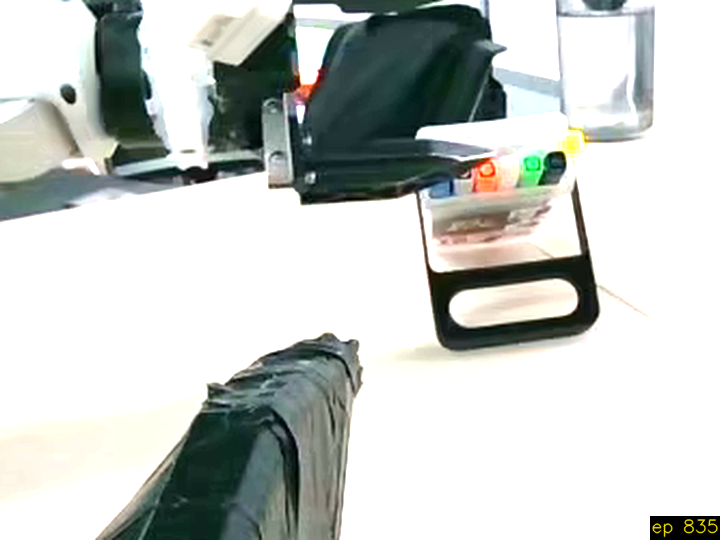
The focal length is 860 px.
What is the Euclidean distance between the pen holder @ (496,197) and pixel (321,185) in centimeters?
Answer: 10.4 cm
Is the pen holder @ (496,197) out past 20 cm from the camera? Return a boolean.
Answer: true
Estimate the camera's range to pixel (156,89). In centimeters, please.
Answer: 27.7 cm
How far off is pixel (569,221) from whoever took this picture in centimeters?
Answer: 41.4 cm
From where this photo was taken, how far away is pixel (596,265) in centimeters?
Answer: 44.9 cm
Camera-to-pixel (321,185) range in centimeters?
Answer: 30.0 cm
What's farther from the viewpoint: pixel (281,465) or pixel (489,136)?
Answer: pixel (489,136)
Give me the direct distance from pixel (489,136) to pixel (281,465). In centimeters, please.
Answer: 33.7 cm
